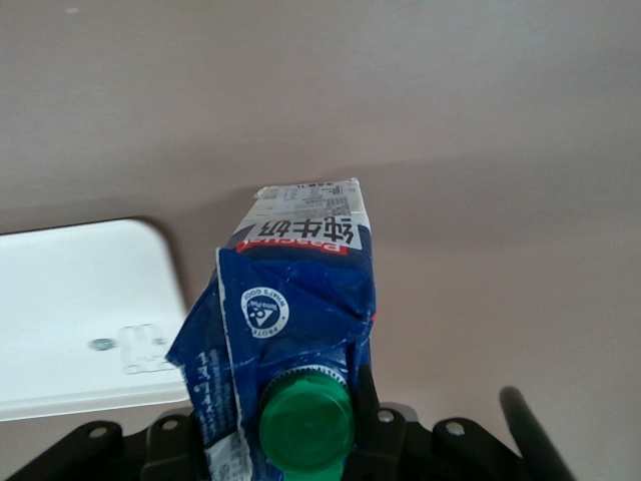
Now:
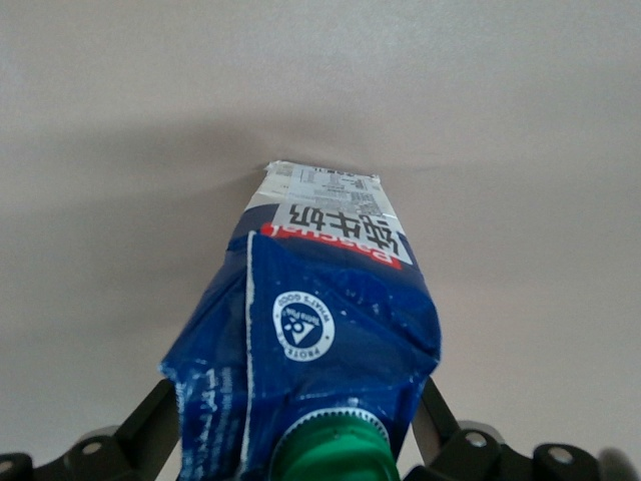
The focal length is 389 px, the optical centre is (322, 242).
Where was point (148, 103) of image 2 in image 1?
[504, 98]
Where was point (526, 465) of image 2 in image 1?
on the gripper
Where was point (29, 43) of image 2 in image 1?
[434, 64]
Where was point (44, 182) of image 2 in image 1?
[420, 161]
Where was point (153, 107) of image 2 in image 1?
[507, 101]
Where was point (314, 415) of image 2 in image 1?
moved
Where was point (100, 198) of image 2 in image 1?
[456, 170]
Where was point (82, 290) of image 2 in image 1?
[427, 241]
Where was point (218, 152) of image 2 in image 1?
[546, 130]
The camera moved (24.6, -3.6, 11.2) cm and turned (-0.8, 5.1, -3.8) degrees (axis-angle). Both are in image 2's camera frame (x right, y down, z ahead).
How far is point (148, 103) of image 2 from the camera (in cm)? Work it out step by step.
In image 1: (504, 98)
Lens distortion: small
With the camera's turn undone = (504, 98) rotated by (0.8, -5.1, 3.8) degrees = (473, 108)
Shift in x = 473 - 148 = 325 px
Pixels from centre = 473 - 322 = 151 px
Depth = (focal length * move right - pixels from centre * move ahead) / shift = (389 * 24.6 - 151 * 11.2) / 325 = (9569.4 - 1691.2) / 325 = 7878.2 / 325 = 24.2 cm
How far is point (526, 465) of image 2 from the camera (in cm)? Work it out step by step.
In image 1: it moves with the camera, so can't triangulate
Depth by eye ≈ 10.0 cm
